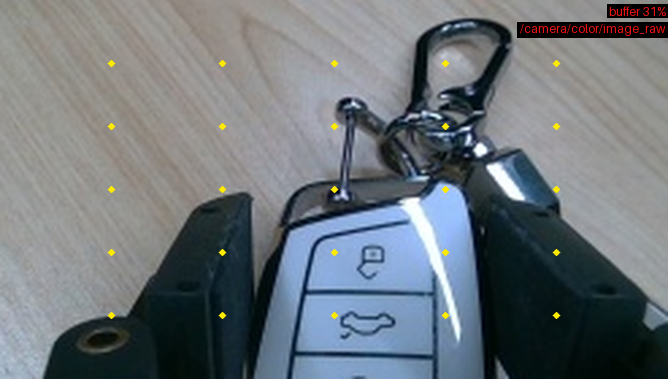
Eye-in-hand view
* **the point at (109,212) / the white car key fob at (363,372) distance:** 7 centimetres
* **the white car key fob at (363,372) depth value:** 8 centimetres
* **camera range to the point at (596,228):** 12 centimetres
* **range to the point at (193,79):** 13 centimetres
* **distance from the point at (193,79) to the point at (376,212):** 7 centimetres
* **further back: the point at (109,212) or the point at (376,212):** the point at (109,212)
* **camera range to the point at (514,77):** 14 centimetres
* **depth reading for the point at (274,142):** 13 centimetres
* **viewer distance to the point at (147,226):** 12 centimetres
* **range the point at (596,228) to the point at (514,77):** 4 centimetres
